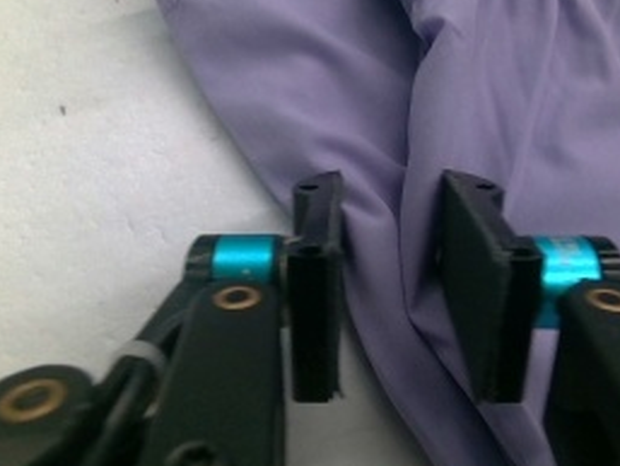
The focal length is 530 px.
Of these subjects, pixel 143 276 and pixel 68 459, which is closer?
pixel 68 459

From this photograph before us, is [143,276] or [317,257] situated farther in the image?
[143,276]

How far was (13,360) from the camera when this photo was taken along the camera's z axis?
10.0cm

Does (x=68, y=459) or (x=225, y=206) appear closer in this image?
(x=68, y=459)

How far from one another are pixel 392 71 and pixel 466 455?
0.076m

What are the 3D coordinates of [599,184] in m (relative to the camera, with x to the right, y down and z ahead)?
(0.060, -0.010, 0.105)

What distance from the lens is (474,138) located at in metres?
0.102

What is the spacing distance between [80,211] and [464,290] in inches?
3.16

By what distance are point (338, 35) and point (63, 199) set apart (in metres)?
0.069

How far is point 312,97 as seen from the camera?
10.6cm

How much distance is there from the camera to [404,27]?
0.385 feet

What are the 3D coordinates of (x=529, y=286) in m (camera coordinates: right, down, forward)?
(0.030, 0.007, 0.070)

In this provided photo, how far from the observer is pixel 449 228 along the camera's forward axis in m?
0.090

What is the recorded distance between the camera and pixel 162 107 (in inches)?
5.00

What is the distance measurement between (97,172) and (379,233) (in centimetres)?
6.5

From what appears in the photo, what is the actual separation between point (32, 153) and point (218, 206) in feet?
0.140

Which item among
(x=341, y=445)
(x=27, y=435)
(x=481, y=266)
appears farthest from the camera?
(x=341, y=445)

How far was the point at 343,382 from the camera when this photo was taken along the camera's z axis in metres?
0.095

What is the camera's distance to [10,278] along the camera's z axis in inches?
4.20

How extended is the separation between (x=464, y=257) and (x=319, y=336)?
2.7 centimetres

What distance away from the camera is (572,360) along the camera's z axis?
0.065 metres

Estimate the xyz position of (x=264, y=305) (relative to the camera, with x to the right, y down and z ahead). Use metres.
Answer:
(-0.006, 0.009, 0.068)

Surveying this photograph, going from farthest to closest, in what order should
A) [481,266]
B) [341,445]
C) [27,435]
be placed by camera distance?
[341,445], [481,266], [27,435]
